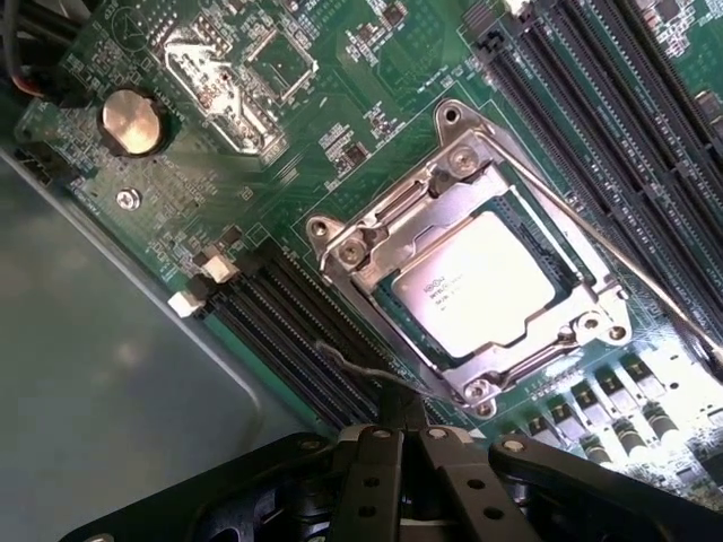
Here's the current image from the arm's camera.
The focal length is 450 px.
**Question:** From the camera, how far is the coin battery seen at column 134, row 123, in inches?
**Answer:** 6 in

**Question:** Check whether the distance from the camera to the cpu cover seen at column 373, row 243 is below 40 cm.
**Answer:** Yes

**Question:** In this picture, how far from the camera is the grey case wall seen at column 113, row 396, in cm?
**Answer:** 14 cm

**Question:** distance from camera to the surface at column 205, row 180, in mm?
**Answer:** 152 mm

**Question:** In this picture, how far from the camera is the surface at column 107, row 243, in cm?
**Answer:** 16 cm

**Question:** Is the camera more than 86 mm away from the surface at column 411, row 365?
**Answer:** Yes

